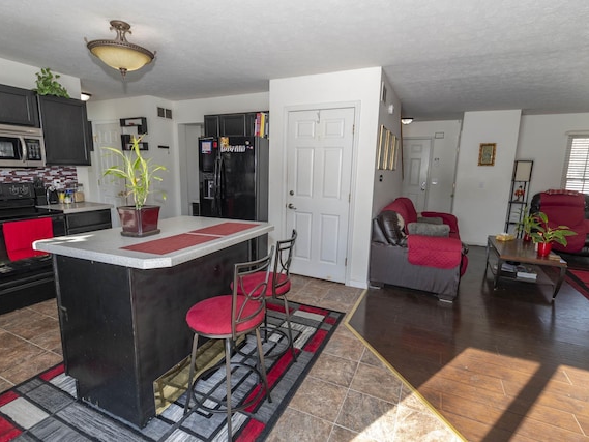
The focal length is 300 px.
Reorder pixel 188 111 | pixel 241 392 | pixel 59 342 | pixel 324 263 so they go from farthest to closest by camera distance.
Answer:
pixel 188 111 → pixel 324 263 → pixel 59 342 → pixel 241 392

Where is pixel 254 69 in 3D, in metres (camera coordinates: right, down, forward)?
(-0.46, -1.72, 3.41)

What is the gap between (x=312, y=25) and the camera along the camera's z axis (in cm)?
234

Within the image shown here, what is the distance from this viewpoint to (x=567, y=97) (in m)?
4.36

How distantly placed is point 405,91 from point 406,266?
8.26 feet

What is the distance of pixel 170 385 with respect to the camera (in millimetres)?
1742

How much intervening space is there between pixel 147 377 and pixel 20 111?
310 cm

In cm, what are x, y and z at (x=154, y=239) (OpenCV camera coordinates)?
(-84, 11, 180)

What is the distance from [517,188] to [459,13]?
194 inches

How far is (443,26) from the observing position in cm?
232

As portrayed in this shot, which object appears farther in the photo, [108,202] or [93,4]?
[108,202]

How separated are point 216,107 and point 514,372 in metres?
4.85

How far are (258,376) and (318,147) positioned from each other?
2603 millimetres

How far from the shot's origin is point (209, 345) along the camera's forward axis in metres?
2.21

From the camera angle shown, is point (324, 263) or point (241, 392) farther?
point (324, 263)

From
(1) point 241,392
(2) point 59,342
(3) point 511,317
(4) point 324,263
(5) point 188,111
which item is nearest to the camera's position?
(1) point 241,392

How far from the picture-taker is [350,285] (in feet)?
12.0

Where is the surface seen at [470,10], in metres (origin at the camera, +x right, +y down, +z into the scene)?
(1.22, -1.46, 2.08)

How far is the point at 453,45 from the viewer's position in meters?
2.65

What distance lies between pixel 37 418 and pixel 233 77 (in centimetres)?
359

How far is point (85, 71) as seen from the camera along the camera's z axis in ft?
11.7

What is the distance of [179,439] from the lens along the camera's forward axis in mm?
1534

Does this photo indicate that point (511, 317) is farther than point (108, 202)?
No
